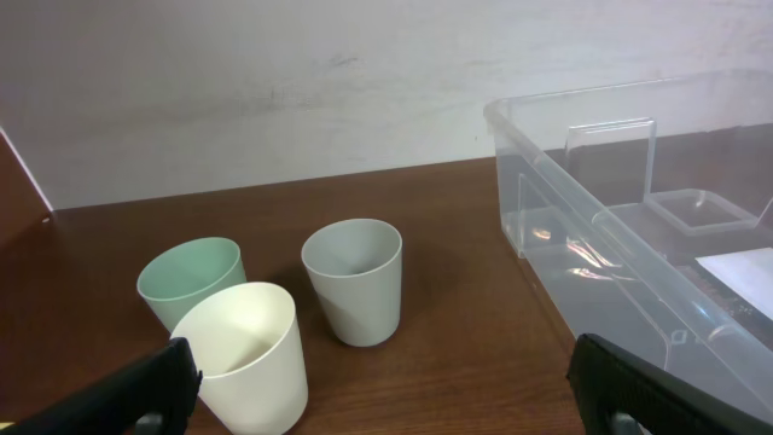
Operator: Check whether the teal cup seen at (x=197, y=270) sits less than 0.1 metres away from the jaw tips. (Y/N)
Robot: N
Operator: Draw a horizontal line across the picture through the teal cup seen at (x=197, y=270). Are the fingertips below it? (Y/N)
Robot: Y
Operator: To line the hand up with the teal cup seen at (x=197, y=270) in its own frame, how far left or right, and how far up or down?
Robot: left: 0.163 metres, down: 0.116 metres
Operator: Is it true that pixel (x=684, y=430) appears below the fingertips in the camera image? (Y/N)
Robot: Y
